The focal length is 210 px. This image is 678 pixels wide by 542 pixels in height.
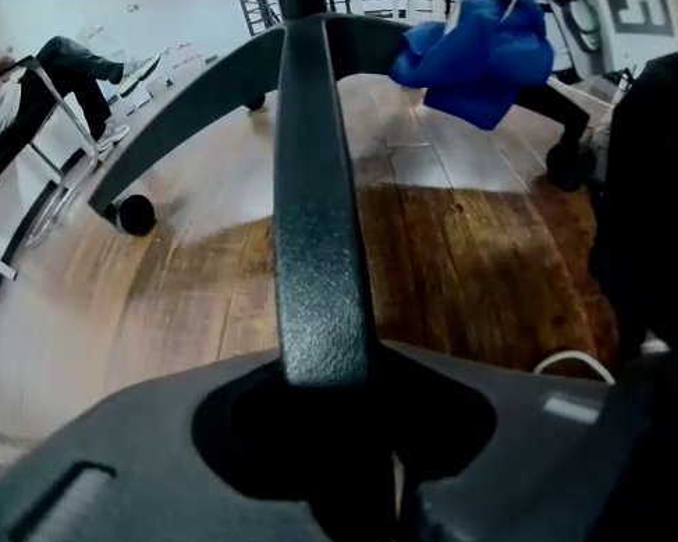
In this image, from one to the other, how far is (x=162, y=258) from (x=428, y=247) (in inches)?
11.69

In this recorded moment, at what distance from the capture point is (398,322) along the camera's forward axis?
0.153 metres

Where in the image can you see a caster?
[134, 216]

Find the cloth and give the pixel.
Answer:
[475,60]

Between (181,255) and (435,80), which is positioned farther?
(181,255)

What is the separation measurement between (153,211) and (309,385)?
349mm

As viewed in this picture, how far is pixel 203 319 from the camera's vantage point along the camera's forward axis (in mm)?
173

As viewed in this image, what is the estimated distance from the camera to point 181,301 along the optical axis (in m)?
0.183

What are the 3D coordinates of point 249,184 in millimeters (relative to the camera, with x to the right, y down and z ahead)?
(-116, -110, 243)

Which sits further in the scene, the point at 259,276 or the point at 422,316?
the point at 259,276

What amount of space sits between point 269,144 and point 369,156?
0.165 meters

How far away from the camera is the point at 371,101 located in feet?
1.021

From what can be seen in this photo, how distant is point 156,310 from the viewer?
0.183 metres

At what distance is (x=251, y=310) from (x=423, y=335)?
13.9cm

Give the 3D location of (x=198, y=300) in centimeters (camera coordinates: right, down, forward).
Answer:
(-13.6, 3.2, 18.2)

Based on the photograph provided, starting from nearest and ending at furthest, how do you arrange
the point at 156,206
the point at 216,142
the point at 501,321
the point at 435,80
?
the point at 435,80 < the point at 501,321 < the point at 156,206 < the point at 216,142

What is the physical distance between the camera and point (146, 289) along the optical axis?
19.6cm

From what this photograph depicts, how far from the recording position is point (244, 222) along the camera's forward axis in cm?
21.6

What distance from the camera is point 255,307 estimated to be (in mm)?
173
